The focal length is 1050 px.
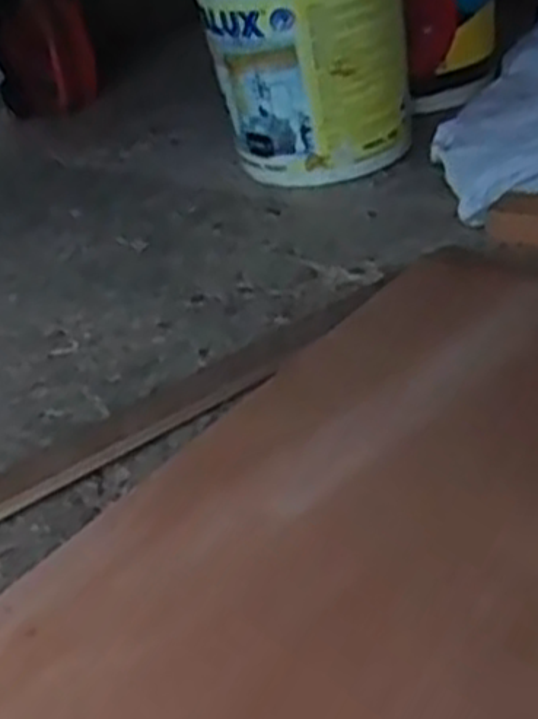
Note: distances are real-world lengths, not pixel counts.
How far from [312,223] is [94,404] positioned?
1.407ft

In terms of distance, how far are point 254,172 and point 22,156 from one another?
432 mm

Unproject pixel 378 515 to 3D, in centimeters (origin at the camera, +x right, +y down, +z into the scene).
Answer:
(7.6, 10.8, 73.2)

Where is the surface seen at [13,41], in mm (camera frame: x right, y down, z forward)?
(-443, -552, 1809)

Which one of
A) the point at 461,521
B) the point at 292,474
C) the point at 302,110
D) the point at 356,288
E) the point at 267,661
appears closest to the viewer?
the point at 267,661

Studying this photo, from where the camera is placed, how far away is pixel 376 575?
26.30 inches

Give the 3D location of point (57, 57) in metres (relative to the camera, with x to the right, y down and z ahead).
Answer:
(-0.371, -0.531, 1.833)

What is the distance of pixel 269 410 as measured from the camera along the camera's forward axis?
870 millimetres

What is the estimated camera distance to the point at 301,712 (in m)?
0.599

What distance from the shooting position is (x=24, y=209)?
4.917ft

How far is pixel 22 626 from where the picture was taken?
2.237 ft

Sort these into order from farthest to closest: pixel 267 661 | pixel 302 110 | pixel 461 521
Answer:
pixel 302 110 > pixel 461 521 > pixel 267 661

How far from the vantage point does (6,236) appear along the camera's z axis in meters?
1.436

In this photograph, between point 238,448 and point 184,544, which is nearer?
point 184,544

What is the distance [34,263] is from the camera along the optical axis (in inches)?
53.23

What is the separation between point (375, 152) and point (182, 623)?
3.092ft

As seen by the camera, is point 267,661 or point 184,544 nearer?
point 267,661

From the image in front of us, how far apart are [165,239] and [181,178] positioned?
175 millimetres

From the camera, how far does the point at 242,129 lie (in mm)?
1489

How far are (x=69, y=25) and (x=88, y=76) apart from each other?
0.304 ft

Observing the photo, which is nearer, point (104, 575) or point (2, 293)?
point (104, 575)

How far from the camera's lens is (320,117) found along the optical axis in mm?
1406

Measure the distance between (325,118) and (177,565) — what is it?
2.760 ft
